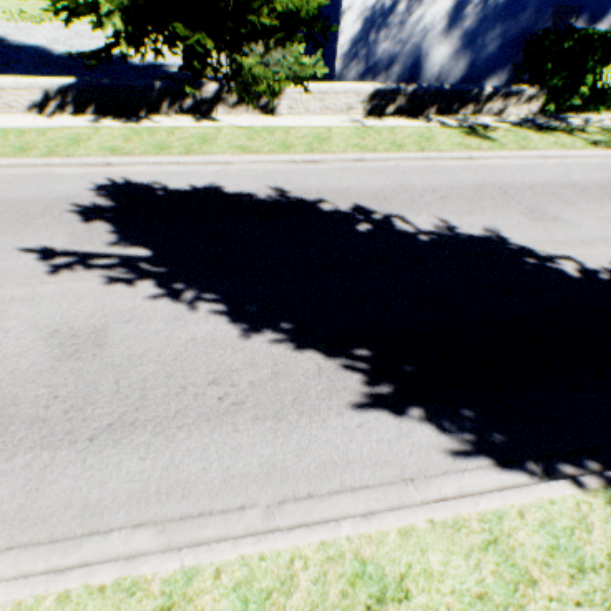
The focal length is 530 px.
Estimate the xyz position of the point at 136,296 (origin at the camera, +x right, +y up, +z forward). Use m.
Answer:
(-2.24, 0.08, 7.11)

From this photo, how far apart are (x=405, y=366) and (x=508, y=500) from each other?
2.06 meters

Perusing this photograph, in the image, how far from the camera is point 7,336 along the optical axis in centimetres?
622

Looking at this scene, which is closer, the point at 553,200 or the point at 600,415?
the point at 600,415

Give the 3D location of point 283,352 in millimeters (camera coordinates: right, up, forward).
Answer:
(-270, -603, 6346)

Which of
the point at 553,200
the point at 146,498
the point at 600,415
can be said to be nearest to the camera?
the point at 146,498

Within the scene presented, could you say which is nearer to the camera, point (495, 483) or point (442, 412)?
point (495, 483)

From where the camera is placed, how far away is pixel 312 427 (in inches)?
212

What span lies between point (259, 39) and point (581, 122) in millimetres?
9379

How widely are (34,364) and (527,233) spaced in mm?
8165

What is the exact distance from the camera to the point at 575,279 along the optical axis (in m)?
8.38

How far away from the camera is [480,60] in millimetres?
18534

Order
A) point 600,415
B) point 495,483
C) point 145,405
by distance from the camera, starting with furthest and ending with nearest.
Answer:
point 600,415, point 145,405, point 495,483

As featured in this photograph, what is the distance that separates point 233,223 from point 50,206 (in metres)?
3.09

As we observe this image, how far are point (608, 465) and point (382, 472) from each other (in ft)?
7.68

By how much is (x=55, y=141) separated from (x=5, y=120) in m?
1.92

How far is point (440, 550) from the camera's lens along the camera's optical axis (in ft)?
13.7

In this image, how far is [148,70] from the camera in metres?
17.7

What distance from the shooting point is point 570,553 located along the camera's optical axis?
13.9ft

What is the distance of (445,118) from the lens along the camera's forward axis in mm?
15221

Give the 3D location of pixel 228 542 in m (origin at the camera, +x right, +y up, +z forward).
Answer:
(-0.62, -1.93, 4.10)

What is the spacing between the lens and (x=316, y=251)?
852 centimetres

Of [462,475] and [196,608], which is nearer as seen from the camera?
[196,608]
